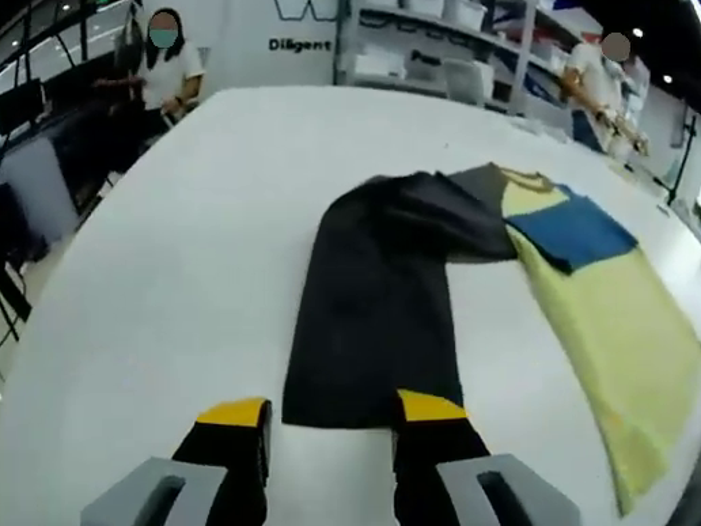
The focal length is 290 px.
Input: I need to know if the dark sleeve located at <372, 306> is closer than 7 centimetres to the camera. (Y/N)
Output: N.
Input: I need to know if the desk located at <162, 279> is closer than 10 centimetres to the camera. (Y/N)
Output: N.
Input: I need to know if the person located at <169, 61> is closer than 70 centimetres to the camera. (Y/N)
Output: N.
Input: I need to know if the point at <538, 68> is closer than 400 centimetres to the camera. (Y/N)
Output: Y.
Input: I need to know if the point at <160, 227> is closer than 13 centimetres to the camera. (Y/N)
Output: N.
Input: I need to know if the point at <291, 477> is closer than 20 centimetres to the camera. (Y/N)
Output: Y.
